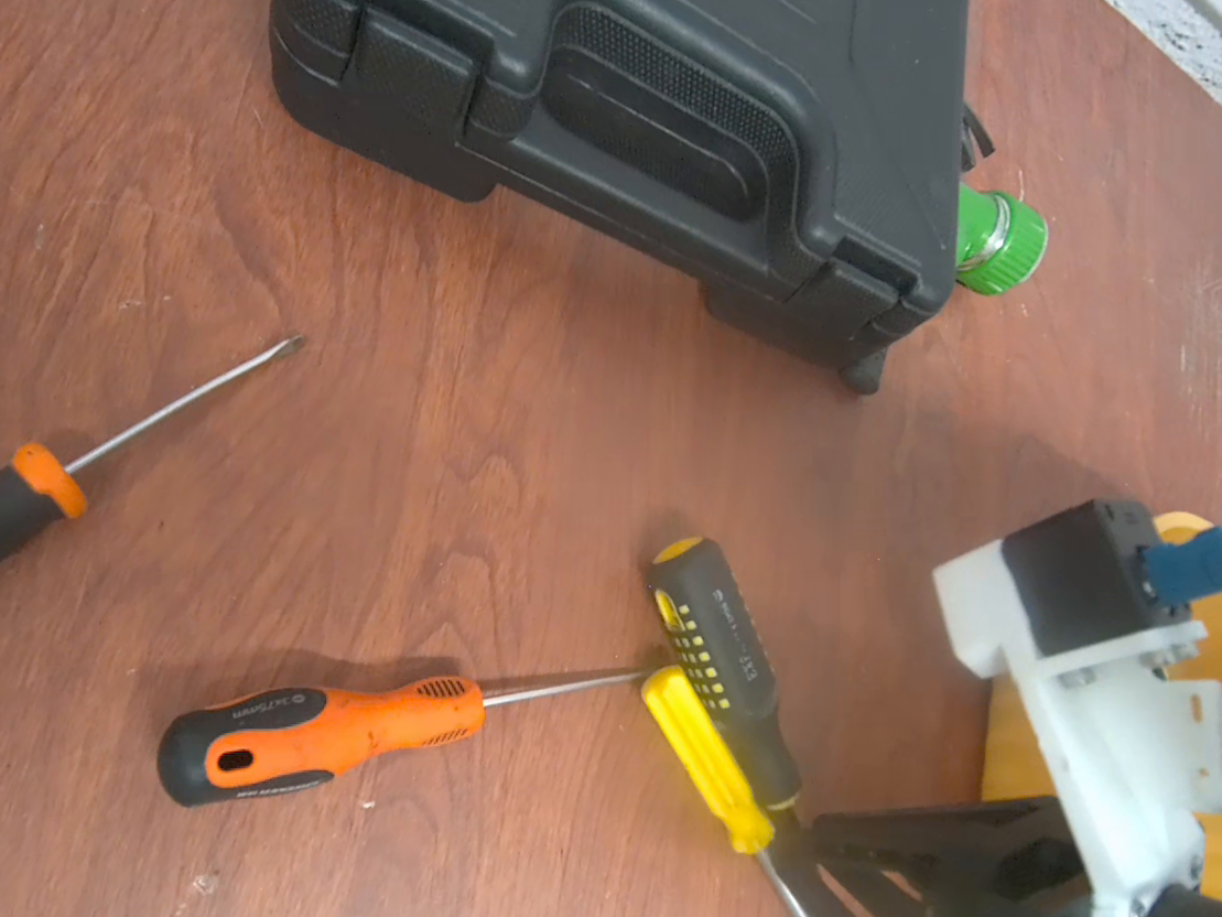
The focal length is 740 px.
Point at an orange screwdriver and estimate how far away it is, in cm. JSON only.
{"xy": [271, 743], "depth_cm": 18.9}
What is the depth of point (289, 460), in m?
0.22
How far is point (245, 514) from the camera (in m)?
0.22
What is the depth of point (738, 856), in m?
0.27
